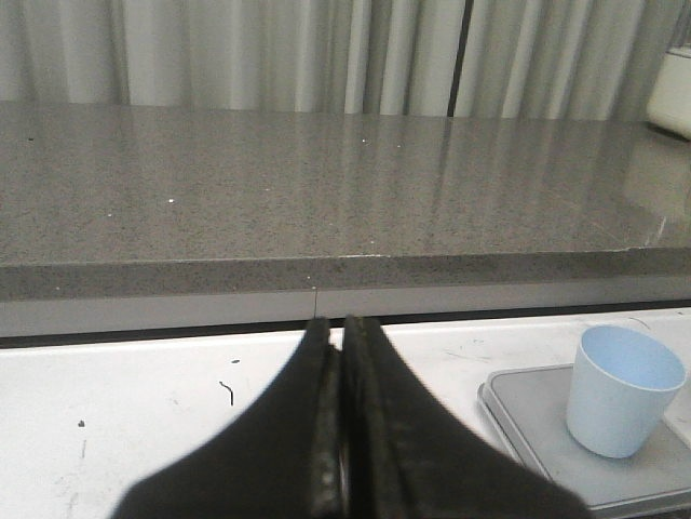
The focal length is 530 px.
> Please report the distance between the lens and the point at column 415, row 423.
The camera is 2.9 in from the point at column 415, row 423.
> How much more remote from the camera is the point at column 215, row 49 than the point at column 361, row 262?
Depth difference is 20.0 in.
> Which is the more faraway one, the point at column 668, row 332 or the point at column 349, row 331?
It's the point at column 668, row 332.
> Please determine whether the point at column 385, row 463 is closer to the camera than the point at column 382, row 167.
Yes
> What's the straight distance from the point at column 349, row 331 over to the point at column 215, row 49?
They're about 42.4 in apart.
